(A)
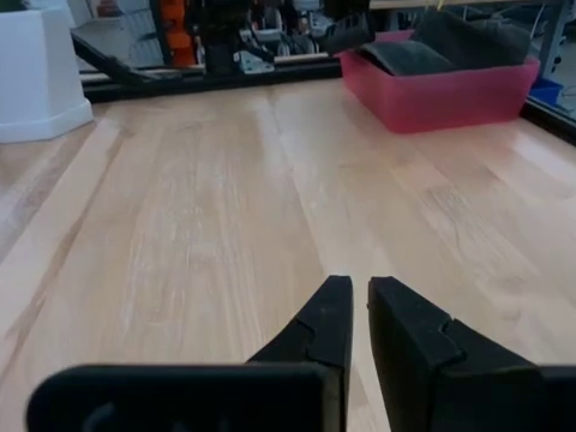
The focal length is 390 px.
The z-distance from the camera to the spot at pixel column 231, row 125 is 512 millimetres.
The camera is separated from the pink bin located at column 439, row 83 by 423 millimetres.
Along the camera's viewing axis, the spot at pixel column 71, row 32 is 532 millimetres out.
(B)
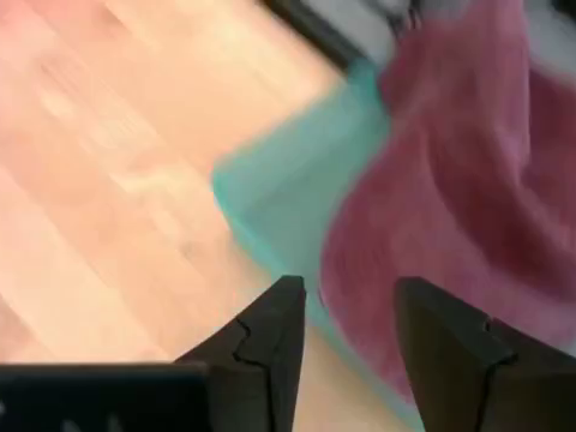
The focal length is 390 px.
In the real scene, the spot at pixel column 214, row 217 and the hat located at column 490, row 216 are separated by 178 millimetres, point to point.
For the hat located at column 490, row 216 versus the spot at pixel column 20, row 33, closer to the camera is the hat located at column 490, row 216.
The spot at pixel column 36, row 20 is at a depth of 326 millimetres.
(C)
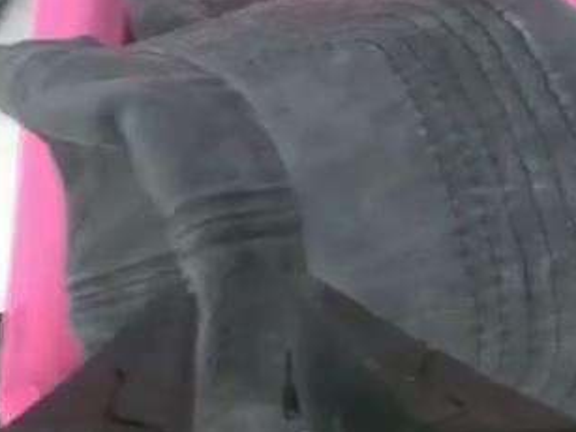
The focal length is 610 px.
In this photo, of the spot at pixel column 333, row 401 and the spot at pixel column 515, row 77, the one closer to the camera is the spot at pixel column 333, row 401.
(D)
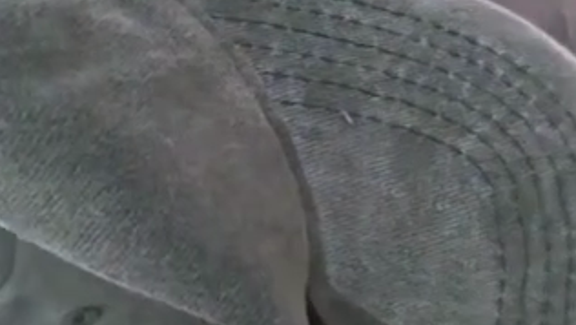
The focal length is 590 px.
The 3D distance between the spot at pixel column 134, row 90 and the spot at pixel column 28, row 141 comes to 19 millimetres.
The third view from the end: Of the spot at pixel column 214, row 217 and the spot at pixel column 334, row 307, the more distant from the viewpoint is the spot at pixel column 214, row 217.
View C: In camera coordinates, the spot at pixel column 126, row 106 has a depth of 134 millimetres.
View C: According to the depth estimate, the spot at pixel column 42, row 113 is 151 millimetres from the camera.
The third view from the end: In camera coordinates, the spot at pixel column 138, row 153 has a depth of 291 millimetres.
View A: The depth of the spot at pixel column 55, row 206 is 374 millimetres.
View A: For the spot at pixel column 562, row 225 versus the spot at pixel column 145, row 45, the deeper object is the spot at pixel column 145, row 45.
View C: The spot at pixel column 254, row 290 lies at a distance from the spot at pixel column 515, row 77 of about 77 millimetres.
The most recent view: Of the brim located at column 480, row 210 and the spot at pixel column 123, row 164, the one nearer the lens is the spot at pixel column 123, row 164.
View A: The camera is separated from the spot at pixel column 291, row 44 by 2079 millimetres.
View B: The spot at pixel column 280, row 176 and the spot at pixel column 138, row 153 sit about 104 millimetres from each other.
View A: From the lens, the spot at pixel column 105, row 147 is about 481 millimetres away.
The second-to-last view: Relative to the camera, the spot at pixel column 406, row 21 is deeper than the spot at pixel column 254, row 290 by 20 millimetres.
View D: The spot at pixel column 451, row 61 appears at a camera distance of 114 millimetres.
